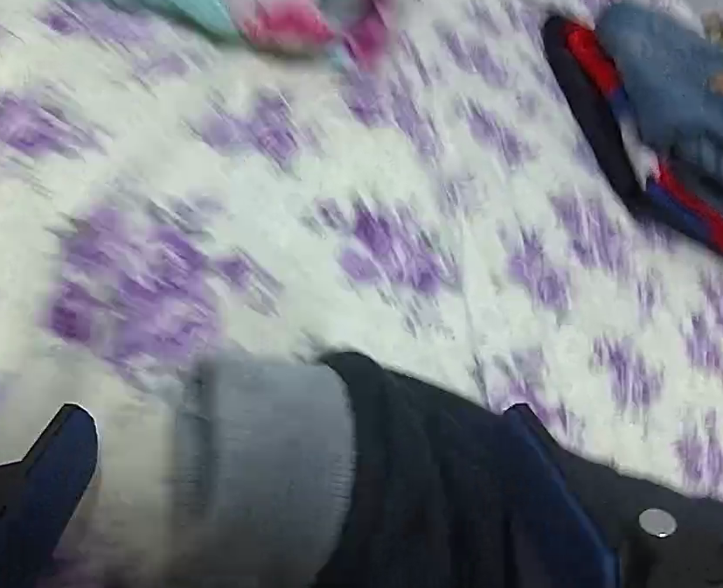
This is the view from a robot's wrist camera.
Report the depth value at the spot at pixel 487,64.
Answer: 0.369 m.
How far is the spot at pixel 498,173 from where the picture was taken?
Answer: 0.288 m.
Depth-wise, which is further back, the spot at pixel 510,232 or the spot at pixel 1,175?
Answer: The spot at pixel 510,232.
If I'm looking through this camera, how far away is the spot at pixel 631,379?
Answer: 0.249 m.
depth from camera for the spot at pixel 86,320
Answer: 0.135 m.
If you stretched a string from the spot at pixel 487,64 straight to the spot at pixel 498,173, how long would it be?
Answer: 0.133 m.
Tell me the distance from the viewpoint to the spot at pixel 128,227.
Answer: 0.156 m.
